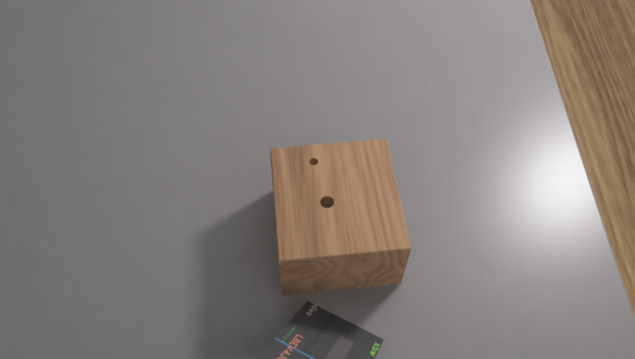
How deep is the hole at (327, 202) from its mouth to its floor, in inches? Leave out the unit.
0.3
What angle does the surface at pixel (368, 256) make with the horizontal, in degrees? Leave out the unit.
88
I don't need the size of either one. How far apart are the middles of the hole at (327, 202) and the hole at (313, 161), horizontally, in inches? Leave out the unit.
1.0
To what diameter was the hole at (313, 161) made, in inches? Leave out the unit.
0.2
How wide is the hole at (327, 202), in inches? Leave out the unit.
0.3
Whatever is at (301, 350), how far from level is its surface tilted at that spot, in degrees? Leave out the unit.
36
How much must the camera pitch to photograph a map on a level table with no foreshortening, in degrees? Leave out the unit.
34
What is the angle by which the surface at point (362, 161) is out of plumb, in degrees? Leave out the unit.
90
